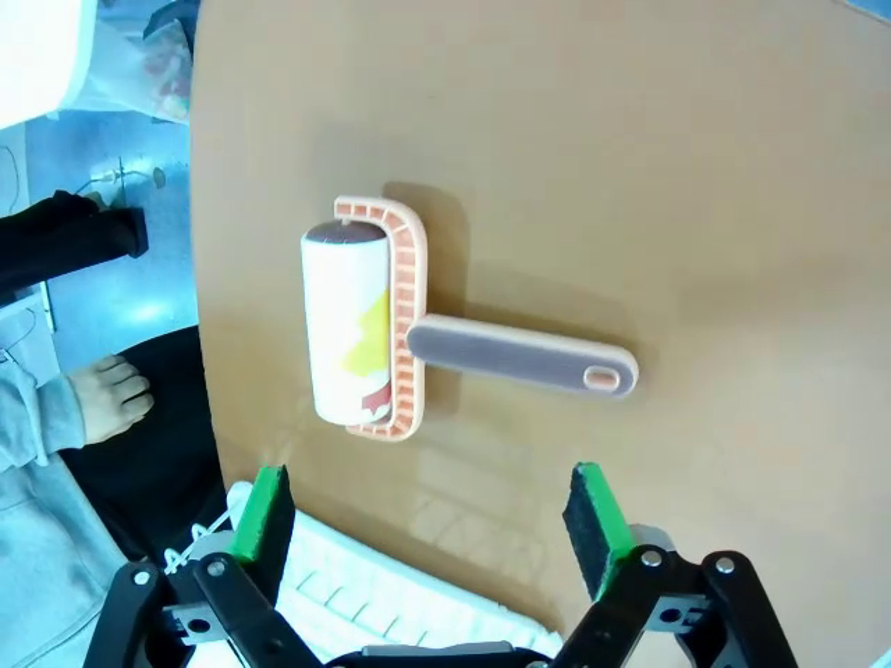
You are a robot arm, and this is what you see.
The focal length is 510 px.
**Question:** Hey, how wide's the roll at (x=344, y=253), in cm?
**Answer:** 4.5 centimeters

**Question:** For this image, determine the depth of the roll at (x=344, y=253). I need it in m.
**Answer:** 0.240 meters

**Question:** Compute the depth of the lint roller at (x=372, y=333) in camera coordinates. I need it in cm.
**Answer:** 26.3 centimeters

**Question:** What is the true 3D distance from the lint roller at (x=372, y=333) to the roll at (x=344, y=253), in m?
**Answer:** 0.046 meters

